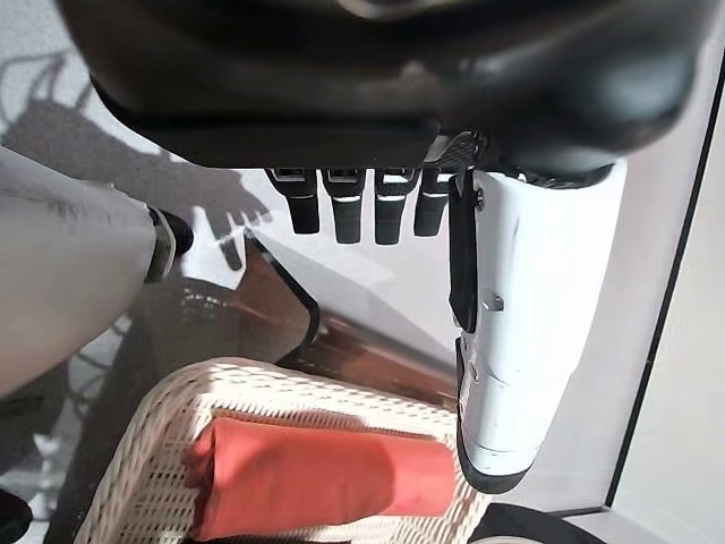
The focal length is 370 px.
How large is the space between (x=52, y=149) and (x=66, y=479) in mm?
407

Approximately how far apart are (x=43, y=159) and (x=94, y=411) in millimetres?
318

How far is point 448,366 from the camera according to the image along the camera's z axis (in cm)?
37.6

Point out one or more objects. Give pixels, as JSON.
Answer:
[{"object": "red cloth", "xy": [323, 477]}]

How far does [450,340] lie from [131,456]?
29.62 inches

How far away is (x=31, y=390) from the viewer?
42.9 centimetres

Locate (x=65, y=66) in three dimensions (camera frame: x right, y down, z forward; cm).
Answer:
(-36.9, -24.0, 43.5)

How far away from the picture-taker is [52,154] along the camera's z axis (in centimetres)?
43.8

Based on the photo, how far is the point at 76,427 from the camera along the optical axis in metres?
0.457

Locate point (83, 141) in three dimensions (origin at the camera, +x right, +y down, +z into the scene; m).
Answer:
(-0.360, -0.156, 0.453)

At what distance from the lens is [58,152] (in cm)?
44.1

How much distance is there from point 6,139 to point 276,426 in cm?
46.7

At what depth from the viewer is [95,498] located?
18.8 cm

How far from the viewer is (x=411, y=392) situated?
1.118ft

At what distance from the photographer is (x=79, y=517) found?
1.510 ft
